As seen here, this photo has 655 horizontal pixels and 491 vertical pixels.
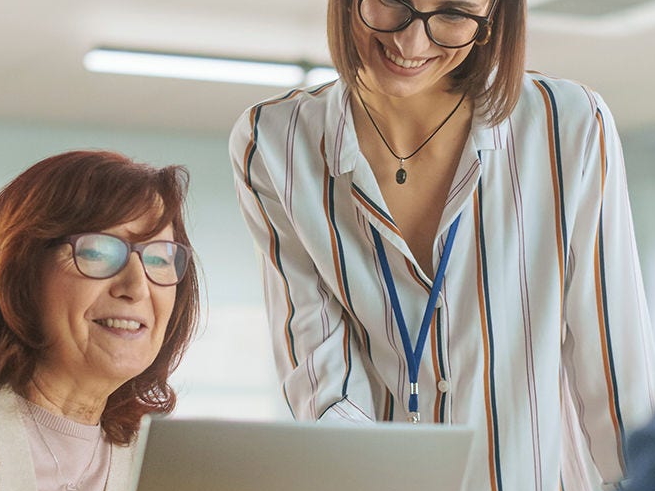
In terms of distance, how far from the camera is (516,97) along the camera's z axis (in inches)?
83.2

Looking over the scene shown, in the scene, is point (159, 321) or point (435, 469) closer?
point (435, 469)

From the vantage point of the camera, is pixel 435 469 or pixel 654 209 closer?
pixel 435 469

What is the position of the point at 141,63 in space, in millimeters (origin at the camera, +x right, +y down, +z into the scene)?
(-859, -840, 7428)

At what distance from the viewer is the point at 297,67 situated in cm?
742

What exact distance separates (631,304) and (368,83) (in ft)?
1.47

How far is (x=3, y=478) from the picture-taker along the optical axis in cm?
162

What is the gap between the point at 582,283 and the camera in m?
2.09

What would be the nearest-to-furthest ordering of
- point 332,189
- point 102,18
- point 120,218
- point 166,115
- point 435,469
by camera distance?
point 435,469 → point 120,218 → point 332,189 → point 102,18 → point 166,115

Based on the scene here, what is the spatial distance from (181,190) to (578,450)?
64 cm

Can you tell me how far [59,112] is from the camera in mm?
8818

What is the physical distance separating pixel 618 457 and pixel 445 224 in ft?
1.24

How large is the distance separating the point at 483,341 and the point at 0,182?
7.22 m

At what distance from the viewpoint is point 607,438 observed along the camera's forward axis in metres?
2.08

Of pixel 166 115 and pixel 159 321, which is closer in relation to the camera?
pixel 159 321

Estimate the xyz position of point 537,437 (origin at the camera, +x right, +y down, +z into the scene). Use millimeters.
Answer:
(265, 243, 2044)

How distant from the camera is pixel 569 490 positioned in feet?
6.92

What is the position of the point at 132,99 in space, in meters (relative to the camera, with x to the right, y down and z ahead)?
(-1.03, -0.77, 8.50)

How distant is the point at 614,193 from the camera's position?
215 centimetres

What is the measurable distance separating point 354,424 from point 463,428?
0.33ft

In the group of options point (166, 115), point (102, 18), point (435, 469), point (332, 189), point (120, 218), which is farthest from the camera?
point (166, 115)

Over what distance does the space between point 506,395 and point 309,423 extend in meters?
0.87

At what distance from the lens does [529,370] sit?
2.05 meters
